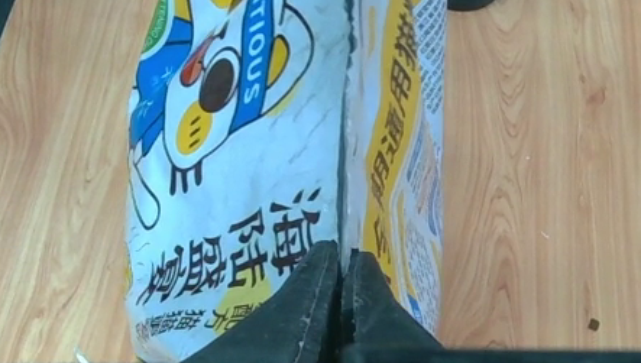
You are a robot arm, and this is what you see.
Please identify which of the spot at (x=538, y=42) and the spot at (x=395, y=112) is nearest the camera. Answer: spot at (x=395, y=112)
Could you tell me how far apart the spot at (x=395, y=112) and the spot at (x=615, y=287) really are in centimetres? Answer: 35.3
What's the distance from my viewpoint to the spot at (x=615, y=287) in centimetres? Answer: 45.8
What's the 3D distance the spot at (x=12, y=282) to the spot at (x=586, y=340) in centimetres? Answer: 38.6
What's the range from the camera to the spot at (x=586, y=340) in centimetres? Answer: 43.8
